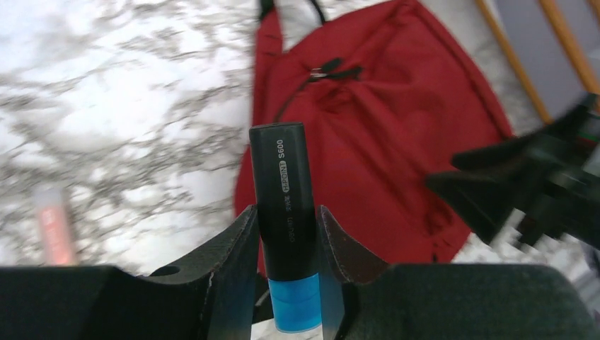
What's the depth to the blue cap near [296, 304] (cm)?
Estimated at 14.7 cm.
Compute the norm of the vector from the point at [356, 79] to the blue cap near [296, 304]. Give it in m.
Best guess: 0.297 m.
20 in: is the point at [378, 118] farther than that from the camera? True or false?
False.
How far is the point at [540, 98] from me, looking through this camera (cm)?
Around 60.8 cm.
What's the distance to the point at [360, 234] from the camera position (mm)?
It's roughly 354 mm from the lens.
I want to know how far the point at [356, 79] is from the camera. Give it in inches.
14.8 in or so.
